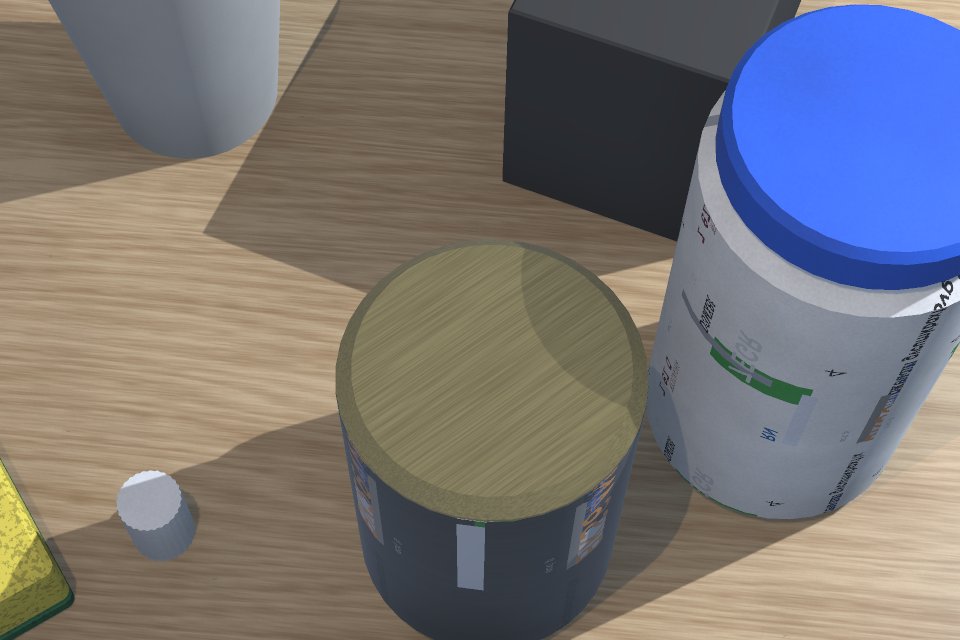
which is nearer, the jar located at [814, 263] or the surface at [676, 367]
jar located at [814, 263]
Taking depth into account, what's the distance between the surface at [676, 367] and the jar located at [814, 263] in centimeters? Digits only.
8.9
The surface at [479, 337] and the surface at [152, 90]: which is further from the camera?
surface at [152, 90]
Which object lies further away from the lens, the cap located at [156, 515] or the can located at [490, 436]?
cap
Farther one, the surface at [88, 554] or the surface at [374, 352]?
surface at [88, 554]
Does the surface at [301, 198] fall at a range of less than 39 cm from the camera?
Nope.
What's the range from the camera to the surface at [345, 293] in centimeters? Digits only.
50.0
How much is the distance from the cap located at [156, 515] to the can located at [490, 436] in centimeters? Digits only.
12.6
